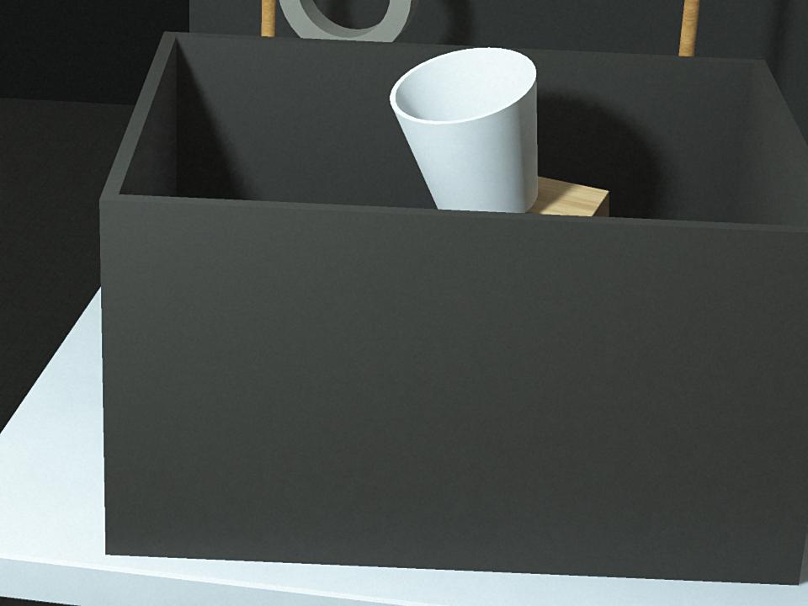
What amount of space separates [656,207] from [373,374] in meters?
0.35

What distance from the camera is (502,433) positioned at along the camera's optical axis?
1.13 metres

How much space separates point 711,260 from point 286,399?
24.5cm

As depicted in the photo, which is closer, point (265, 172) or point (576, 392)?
point (576, 392)

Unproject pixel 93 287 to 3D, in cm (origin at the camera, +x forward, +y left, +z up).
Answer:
(374.2, 57.1, 2.9)

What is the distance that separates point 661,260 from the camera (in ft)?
3.57

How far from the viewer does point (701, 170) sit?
1.38 meters

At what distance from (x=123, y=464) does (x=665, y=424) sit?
0.999ft

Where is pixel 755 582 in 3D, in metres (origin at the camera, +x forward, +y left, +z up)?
(1.174, -0.203, -0.162)

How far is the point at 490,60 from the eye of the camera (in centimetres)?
125.6

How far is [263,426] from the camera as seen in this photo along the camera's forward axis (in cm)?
113.3

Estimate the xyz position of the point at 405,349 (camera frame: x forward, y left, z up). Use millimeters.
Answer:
(1113, -1, -26)

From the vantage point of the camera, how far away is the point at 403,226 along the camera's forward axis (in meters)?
1.08

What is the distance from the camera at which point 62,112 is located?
459.1 centimetres

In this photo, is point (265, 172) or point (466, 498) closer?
point (466, 498)

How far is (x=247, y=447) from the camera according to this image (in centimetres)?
113.9

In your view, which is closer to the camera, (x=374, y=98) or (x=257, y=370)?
(x=257, y=370)

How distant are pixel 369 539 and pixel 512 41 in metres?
0.67

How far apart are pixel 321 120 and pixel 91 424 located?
10.02 inches

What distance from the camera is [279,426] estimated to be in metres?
1.13

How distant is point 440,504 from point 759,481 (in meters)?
0.18
